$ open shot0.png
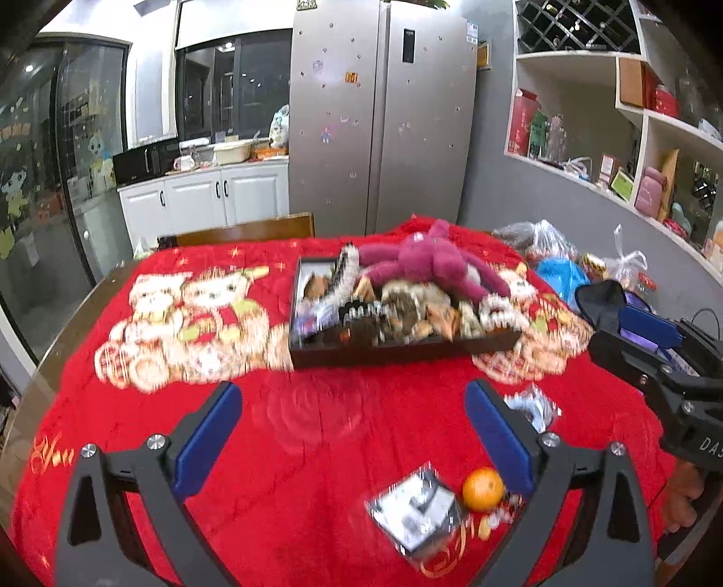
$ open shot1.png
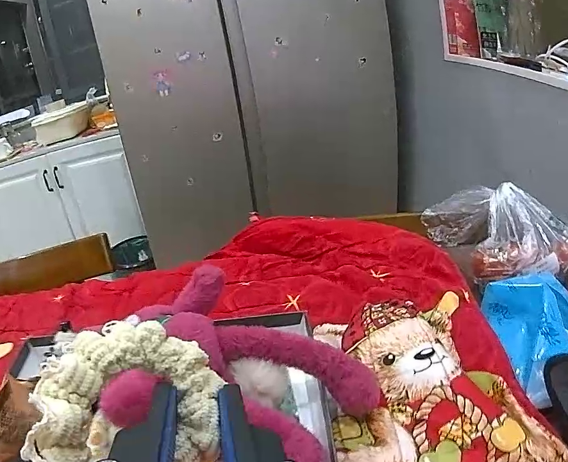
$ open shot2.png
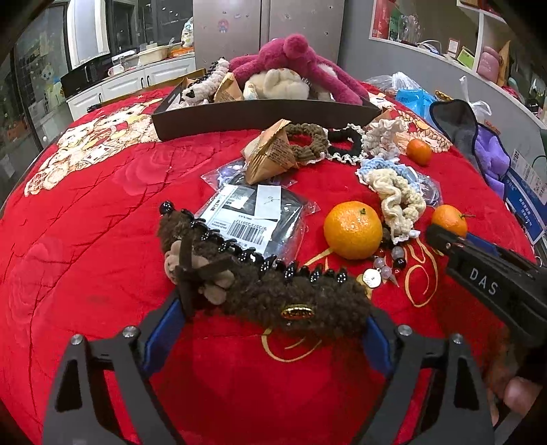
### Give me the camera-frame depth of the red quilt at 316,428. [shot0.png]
259 mm

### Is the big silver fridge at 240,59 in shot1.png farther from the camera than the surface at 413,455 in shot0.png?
Yes

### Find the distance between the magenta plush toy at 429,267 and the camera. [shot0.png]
342 mm

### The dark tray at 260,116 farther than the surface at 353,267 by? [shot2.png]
105 mm

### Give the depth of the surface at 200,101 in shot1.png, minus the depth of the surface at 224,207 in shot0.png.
-458 mm

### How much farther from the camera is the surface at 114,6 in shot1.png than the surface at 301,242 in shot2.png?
828 mm

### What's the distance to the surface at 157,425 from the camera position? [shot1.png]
83 mm

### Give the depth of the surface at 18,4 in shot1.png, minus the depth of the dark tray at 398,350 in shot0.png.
1258 mm

